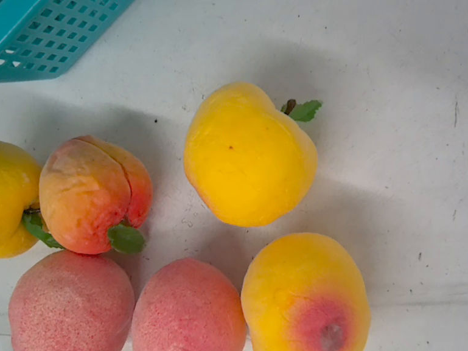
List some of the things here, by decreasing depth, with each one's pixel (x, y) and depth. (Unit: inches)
1. orange peach: [89, 186], 9.7 in
2. yellow peach: [248, 159], 8.4 in

